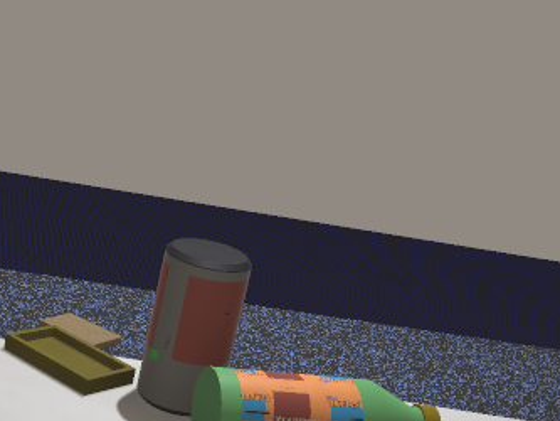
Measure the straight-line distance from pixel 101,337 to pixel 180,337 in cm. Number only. 14.2
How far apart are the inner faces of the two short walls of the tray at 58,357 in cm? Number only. 8.4
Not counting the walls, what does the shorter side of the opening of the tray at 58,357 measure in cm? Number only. 4.4
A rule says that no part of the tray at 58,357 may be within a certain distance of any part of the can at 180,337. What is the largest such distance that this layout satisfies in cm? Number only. 0.5
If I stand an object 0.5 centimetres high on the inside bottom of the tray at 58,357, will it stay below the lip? Yes.
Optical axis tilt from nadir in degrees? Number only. 77
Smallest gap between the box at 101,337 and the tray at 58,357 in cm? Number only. 1.2
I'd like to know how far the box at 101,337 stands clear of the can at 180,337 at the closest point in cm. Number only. 6.5
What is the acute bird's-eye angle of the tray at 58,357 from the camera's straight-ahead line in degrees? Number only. 57
